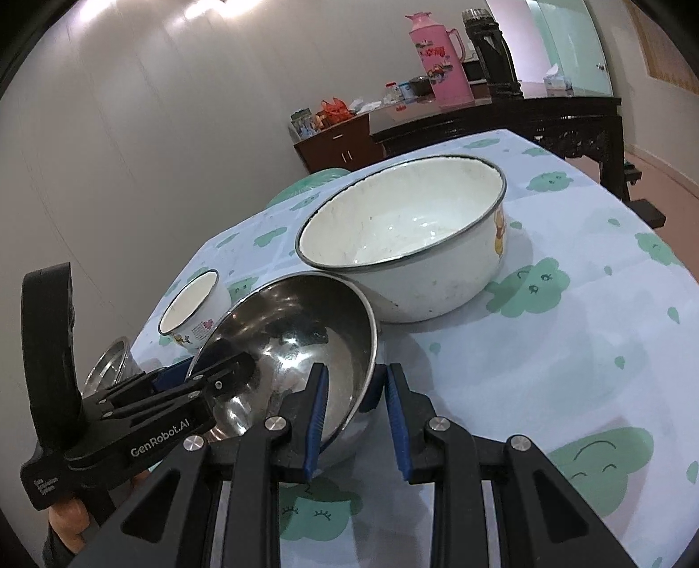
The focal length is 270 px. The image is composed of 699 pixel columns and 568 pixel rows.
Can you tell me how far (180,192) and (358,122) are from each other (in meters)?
1.859

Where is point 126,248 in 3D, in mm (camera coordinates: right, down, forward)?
(-733, -132, 672)

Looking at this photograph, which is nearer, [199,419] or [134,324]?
[199,419]

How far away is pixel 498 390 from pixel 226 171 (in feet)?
5.128

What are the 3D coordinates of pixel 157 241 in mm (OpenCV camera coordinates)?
(-697, -164, 808)

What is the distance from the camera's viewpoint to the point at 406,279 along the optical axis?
138mm

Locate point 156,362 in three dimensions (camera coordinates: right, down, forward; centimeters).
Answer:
(-28.2, 10.8, 31.2)

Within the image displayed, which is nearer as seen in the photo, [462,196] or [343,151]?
[462,196]

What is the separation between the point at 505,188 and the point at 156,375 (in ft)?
0.890

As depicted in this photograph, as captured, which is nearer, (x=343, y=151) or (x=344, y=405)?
(x=344, y=405)

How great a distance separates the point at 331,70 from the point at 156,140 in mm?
2118

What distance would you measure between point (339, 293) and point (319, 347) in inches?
1.69

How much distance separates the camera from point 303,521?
0.106 metres

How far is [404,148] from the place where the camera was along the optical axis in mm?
696

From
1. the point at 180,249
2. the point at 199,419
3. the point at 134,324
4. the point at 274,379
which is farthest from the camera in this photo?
the point at 180,249

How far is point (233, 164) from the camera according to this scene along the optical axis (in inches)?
54.40

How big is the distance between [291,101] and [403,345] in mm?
3001

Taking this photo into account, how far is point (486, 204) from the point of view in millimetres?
190

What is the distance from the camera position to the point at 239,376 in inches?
6.26

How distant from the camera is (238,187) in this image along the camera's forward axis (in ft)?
4.564

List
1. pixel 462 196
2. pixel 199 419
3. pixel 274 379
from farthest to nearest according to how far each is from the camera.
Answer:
pixel 462 196
pixel 274 379
pixel 199 419

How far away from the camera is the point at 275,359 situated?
0.590ft

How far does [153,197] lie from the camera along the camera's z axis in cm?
81.4
